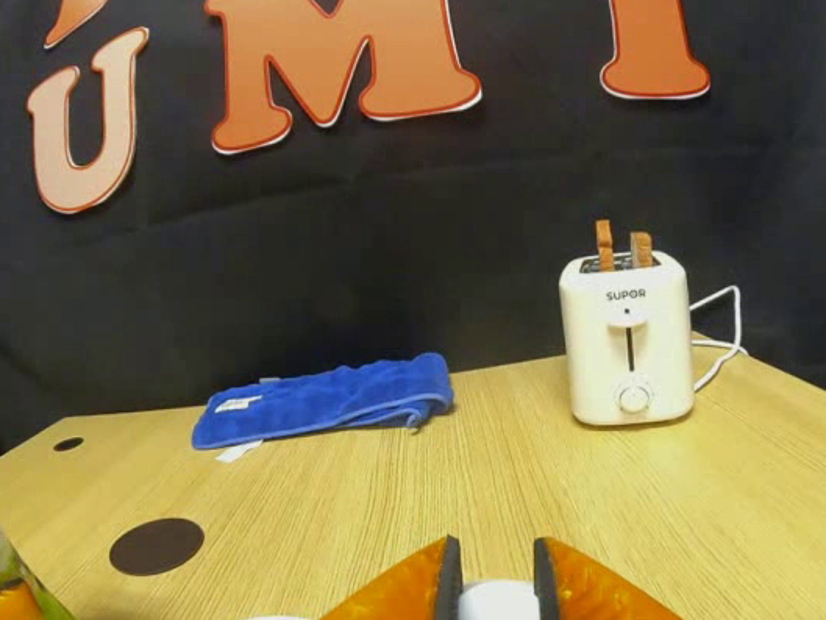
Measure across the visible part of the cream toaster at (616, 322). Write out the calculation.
Actual span ≈ 12.9 cm
Opposite edges: (563, 328), (691, 316)
Span in pixels = √((691 − 563)² + (328 − 316)²) = 129 px
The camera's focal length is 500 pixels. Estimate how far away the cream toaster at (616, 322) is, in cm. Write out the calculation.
Depth = focal length × actual span ÷ span in pixels = 500 × 12.9 ÷ 129 = 50.0 cm
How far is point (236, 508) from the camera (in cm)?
41.7
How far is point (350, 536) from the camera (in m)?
0.360
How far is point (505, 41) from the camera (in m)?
0.615
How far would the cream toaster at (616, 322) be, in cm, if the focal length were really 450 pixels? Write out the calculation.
Depth = focal length × actual span ÷ span in pixels = 450 × 12.9 ÷ 129 = 45.0 cm
